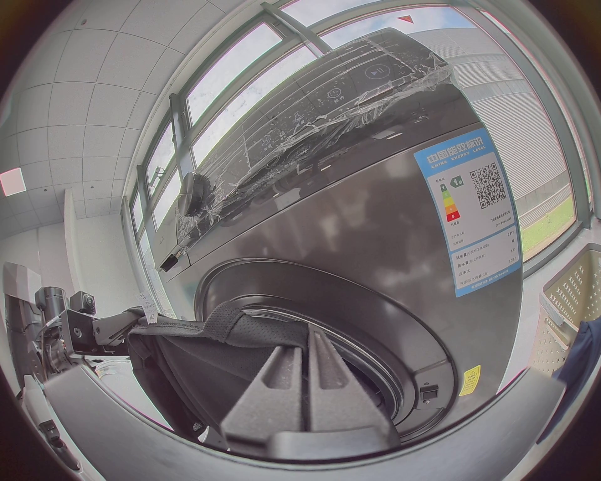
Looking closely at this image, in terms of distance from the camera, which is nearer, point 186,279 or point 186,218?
point 186,218

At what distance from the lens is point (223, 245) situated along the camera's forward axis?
0.605 feet

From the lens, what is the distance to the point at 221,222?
175mm

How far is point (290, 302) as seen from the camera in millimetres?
171

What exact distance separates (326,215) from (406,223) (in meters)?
0.059

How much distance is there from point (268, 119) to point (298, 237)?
0.114 metres

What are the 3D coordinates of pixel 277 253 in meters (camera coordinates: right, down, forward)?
(-0.022, 0.013, 0.152)

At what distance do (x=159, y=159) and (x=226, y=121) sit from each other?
125.2 centimetres

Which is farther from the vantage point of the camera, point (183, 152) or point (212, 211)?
point (183, 152)

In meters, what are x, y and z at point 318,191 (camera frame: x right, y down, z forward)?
(0.014, -0.037, 0.122)

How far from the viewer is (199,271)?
22.5 cm

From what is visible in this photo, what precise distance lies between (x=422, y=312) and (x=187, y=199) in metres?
0.277

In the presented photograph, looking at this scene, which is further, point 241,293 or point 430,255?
point 241,293

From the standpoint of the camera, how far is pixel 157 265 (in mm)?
303

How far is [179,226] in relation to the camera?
8.74 inches

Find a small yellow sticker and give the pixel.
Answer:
(471, 379)

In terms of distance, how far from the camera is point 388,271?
0.112 meters

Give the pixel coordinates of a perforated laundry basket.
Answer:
(563, 295)

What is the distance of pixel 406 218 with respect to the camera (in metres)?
0.100
